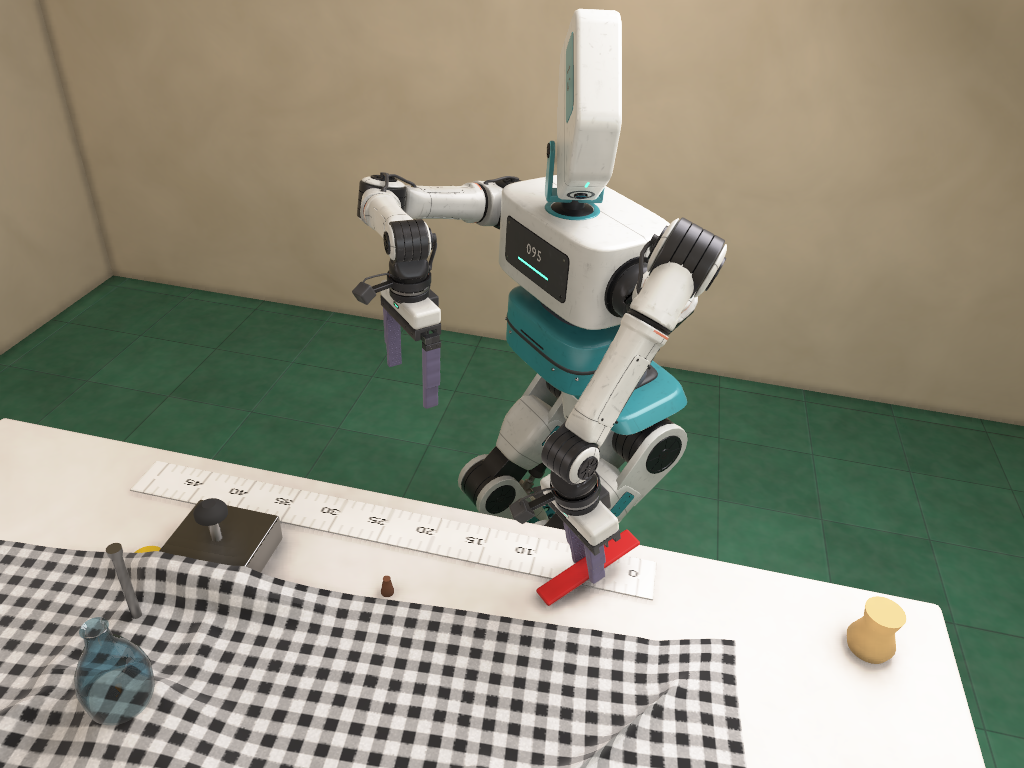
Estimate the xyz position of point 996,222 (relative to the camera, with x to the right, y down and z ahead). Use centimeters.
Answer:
(156.1, -52.0, 252.4)

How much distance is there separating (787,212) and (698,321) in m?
0.51

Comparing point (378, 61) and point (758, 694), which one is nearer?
point (758, 694)

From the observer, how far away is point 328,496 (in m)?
1.36

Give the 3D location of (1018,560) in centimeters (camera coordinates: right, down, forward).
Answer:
(151.5, 52.8, 234.3)

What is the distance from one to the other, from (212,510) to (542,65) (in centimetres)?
194.3

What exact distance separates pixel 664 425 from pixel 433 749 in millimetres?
872

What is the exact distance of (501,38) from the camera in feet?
8.34

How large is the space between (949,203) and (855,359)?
2.080ft

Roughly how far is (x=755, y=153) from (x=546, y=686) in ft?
6.68

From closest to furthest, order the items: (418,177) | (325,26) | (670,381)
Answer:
(670,381)
(325,26)
(418,177)

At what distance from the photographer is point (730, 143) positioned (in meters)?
2.57

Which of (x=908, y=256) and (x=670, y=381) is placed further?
(x=908, y=256)

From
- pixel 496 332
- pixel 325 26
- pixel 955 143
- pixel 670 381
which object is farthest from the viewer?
pixel 496 332

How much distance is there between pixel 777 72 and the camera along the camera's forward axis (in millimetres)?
2419

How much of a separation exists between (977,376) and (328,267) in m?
2.50

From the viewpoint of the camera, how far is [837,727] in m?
1.06

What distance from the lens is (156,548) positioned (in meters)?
1.24

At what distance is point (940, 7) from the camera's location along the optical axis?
2233 millimetres

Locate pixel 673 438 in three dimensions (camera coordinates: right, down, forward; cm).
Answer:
(34.5, 11.6, 167.2)

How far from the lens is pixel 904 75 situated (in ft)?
7.70

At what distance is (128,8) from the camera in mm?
2761

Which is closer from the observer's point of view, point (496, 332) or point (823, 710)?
point (823, 710)
